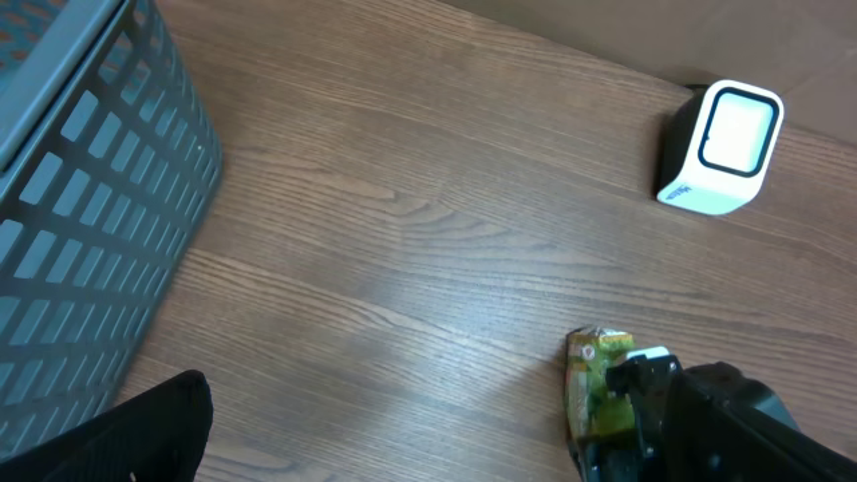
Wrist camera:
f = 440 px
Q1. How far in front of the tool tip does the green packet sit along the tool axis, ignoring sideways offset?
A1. 20.5 centimeters

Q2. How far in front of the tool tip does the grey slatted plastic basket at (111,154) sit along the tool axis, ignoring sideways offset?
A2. 17.8 centimeters

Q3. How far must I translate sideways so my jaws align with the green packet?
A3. right: 14.9 centimeters

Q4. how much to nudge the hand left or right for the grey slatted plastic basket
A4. left: 18.7 centimeters

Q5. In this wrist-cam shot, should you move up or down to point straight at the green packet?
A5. down

